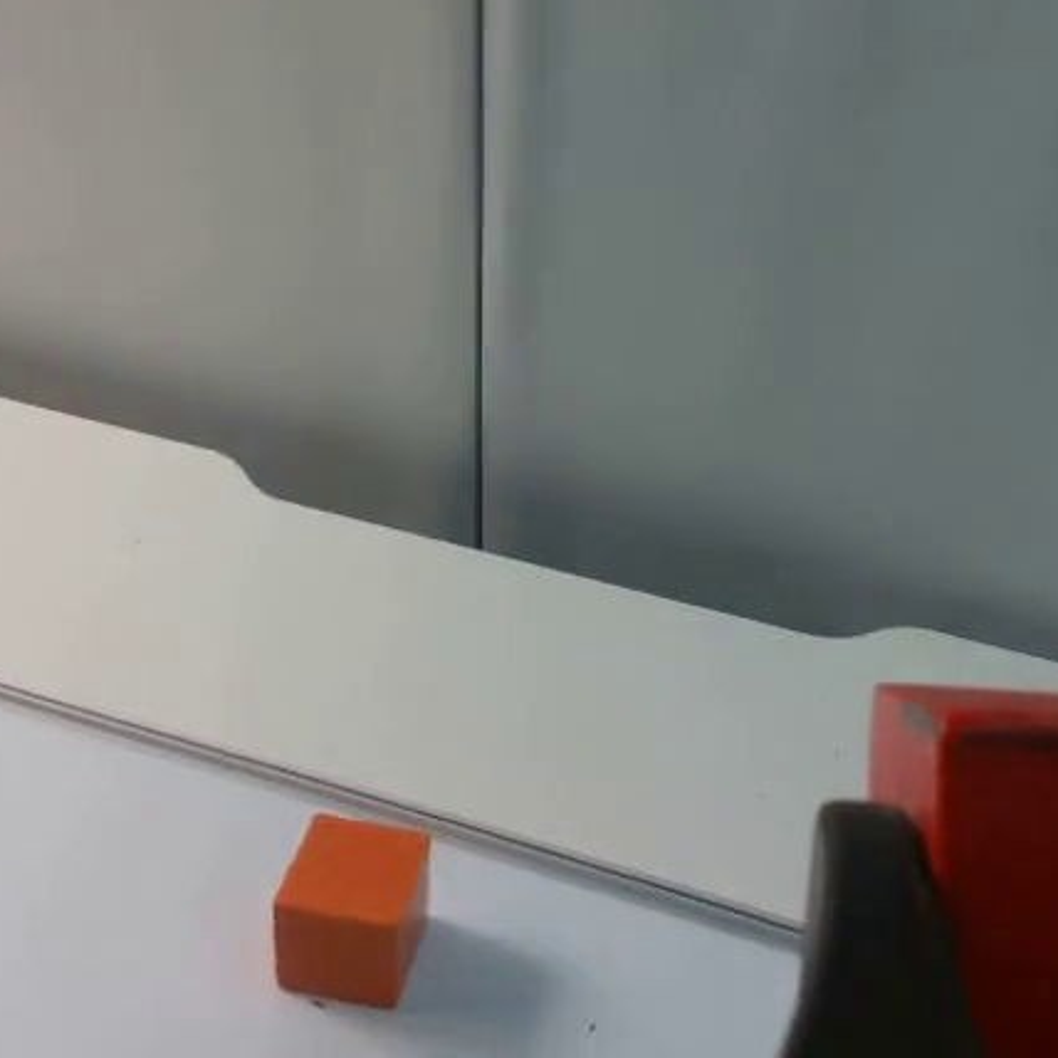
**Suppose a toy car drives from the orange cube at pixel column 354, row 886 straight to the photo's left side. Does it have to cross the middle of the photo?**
no

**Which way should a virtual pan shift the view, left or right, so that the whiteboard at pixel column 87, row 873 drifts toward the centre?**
left

